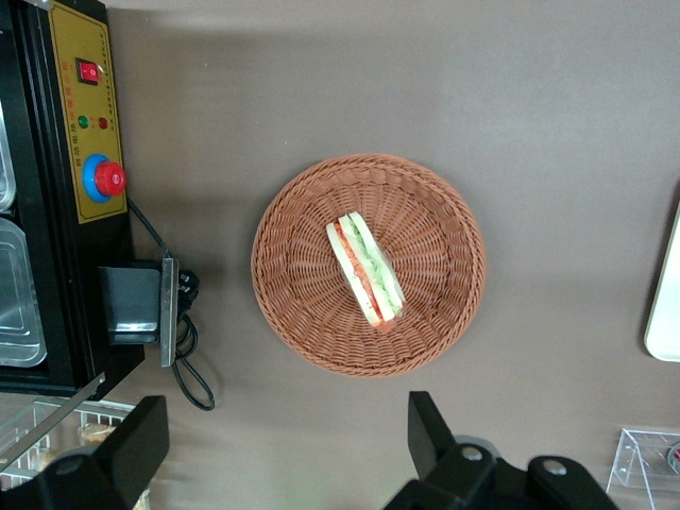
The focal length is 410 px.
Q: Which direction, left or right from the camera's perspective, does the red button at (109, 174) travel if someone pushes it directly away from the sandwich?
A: Left
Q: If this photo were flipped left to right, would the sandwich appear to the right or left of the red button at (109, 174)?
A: Left
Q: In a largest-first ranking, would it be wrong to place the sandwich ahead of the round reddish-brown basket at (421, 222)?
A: Yes
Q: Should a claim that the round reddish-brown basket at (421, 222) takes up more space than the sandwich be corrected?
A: No
